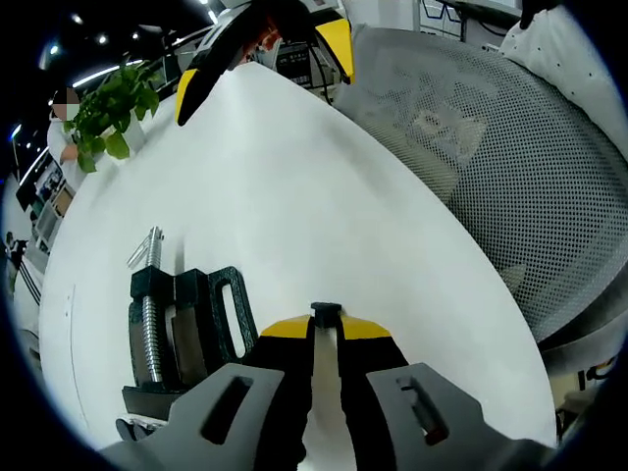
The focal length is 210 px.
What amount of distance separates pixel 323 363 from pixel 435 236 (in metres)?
0.129

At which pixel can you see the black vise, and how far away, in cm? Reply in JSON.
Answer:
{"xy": [182, 325], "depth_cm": 10.3}

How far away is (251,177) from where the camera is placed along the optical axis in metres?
0.223

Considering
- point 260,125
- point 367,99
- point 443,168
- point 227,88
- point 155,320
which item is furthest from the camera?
point 227,88

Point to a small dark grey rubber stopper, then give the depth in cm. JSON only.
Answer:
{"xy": [324, 314], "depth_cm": 12.0}

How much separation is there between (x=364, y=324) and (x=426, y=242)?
92 mm

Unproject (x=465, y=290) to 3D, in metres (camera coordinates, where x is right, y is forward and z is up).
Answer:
(0.108, 0.124, -0.047)

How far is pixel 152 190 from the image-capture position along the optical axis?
9.74 inches

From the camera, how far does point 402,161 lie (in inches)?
9.12

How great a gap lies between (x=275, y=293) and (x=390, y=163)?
6.94 inches

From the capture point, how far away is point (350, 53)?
85mm

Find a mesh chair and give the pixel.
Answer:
[471,147]

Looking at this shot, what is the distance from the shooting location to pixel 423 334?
0.113m

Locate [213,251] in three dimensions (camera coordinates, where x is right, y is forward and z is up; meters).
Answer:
(-0.097, 0.168, -0.021)

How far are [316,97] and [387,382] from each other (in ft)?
1.457

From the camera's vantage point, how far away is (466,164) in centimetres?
16.8

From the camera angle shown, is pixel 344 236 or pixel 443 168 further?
pixel 443 168

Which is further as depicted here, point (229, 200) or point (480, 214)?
point (229, 200)

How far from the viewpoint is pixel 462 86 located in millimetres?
147

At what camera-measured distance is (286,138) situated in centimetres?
26.7
